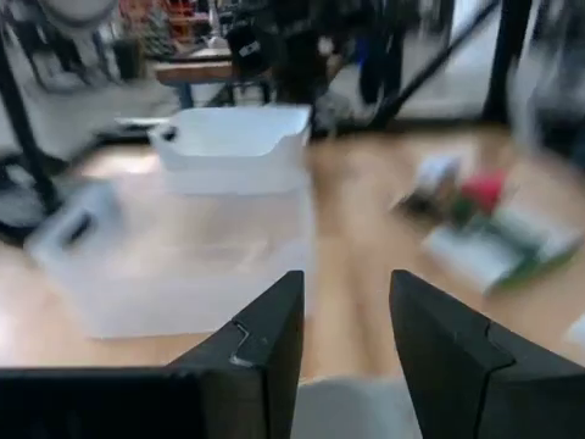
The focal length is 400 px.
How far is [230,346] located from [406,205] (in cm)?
41.6

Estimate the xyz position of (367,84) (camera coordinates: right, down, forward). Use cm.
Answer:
(13.1, -23.3, 67.9)

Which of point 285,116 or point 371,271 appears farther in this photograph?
point 285,116

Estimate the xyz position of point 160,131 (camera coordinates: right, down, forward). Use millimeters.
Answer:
(-177, -119, 545)

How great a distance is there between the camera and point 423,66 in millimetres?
700

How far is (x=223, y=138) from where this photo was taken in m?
0.62

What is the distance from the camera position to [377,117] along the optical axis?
737 mm

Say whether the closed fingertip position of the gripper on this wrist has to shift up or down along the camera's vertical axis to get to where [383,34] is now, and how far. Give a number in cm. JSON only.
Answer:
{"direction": "up", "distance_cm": 25.1}

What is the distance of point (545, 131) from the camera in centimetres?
73.1

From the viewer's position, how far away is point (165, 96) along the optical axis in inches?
198.80

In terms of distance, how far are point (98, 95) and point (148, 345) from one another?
582.7 centimetres

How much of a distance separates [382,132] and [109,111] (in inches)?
181.83

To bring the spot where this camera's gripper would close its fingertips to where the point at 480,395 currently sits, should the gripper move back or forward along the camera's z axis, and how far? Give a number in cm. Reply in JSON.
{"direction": "back", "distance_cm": 4.9}

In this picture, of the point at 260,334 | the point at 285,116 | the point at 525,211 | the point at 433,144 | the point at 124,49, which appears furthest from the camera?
the point at 124,49

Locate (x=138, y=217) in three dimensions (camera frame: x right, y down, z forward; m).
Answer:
(-0.185, -0.002, 0.490)

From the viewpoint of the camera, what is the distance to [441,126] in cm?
74.0

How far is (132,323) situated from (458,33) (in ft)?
2.23

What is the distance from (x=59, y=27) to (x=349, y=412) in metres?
0.41

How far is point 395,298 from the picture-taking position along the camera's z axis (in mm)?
98

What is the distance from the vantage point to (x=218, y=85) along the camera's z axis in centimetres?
184.3

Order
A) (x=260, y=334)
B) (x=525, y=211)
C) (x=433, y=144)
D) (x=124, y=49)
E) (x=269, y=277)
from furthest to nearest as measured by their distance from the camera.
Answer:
(x=124, y=49)
(x=433, y=144)
(x=525, y=211)
(x=269, y=277)
(x=260, y=334)

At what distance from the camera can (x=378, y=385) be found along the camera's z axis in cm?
25.2

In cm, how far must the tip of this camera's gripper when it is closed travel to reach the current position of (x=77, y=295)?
24.6

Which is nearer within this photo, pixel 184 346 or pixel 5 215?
pixel 184 346

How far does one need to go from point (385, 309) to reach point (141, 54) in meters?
6.44

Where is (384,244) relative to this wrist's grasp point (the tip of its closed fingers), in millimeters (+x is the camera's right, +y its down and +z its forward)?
(78, 6, 295)

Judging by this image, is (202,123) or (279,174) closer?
(279,174)
